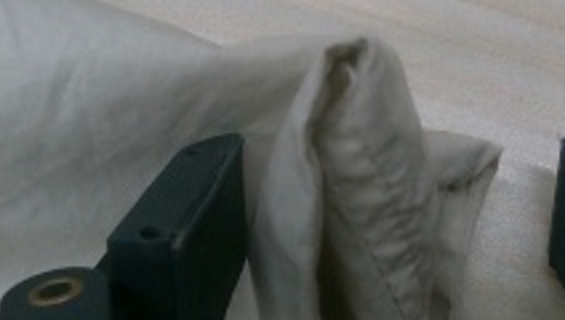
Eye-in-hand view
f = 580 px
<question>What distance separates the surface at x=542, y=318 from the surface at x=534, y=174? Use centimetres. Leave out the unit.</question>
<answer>3</answer>
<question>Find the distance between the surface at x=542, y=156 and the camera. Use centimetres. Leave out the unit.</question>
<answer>11</answer>
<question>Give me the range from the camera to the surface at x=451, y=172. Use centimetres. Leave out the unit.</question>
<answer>10</answer>
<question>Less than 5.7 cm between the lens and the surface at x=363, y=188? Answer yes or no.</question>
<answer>no</answer>
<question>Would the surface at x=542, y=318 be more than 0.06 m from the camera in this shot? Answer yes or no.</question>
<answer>yes</answer>
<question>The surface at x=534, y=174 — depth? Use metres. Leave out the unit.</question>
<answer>0.11</answer>
